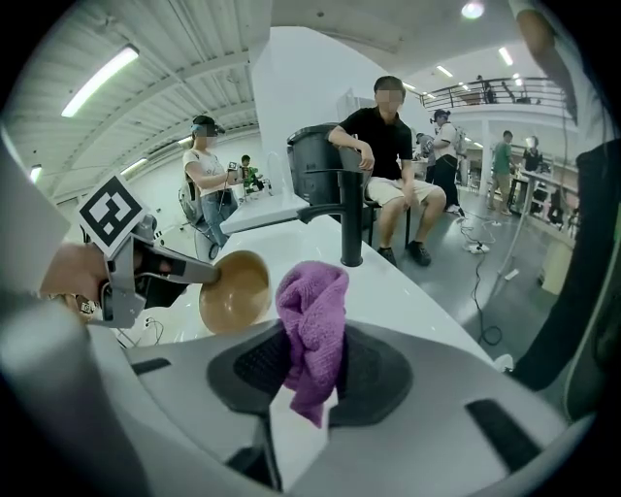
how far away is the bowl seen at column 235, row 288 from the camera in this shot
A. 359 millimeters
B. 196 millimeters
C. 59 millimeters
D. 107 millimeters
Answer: B. 196 millimeters
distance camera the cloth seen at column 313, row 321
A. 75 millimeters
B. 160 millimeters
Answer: A. 75 millimeters
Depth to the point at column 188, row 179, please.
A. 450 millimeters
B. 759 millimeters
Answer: B. 759 millimeters
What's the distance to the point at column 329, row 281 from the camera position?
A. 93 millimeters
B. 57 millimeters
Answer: A. 93 millimeters
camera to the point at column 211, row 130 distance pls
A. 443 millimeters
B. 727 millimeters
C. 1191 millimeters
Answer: B. 727 millimeters
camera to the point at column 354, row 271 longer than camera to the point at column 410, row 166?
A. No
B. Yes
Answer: A. No
